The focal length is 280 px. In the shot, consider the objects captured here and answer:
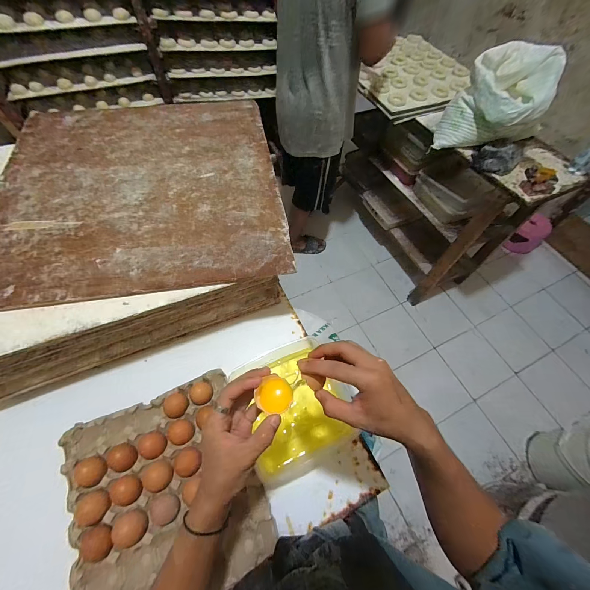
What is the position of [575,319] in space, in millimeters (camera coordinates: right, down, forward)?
(1484, 130, 1456)

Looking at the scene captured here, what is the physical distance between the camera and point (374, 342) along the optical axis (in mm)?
1477

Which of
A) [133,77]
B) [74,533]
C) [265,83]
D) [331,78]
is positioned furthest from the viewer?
[265,83]

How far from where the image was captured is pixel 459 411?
1343mm

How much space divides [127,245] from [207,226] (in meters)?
0.156

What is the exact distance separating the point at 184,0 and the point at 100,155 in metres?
0.991

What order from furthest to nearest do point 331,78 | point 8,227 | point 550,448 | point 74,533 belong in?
point 550,448 → point 331,78 → point 8,227 → point 74,533

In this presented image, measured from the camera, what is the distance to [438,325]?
149.2 centimetres

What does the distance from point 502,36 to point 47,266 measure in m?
2.569

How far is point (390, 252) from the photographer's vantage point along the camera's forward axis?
5.821 feet

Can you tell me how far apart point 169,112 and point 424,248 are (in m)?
1.254

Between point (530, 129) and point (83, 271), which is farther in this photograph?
point (530, 129)

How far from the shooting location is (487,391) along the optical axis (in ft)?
4.418

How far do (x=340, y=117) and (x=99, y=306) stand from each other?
1031 millimetres

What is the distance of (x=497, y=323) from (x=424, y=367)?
56.6 centimetres

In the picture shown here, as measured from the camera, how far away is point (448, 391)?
1386mm

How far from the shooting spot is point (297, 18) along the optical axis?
846mm

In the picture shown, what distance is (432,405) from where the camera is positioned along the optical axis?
54.78 inches

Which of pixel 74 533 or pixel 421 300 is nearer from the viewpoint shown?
pixel 74 533

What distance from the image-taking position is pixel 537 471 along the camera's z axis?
45.77 inches

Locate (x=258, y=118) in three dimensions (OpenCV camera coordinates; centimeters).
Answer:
(-10.3, -49.7, 77.7)

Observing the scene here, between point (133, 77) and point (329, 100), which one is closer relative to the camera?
point (329, 100)

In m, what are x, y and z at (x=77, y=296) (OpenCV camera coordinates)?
(-0.378, 0.003, 0.478)
